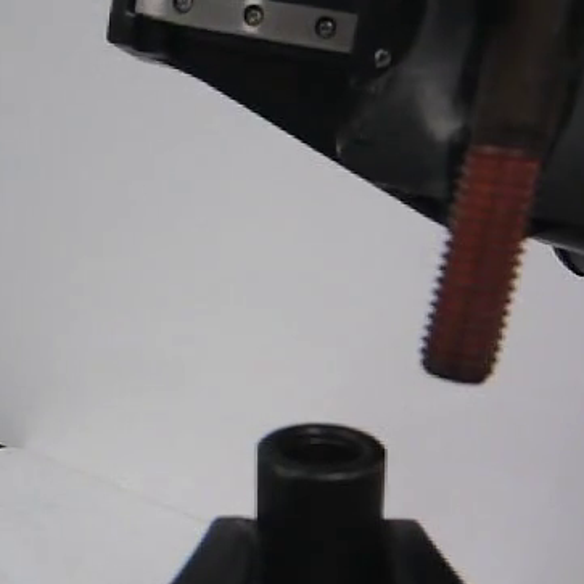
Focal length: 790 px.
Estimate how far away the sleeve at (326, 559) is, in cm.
10.7
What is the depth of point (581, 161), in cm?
13.3
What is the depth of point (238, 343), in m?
0.721
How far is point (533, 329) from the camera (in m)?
0.643
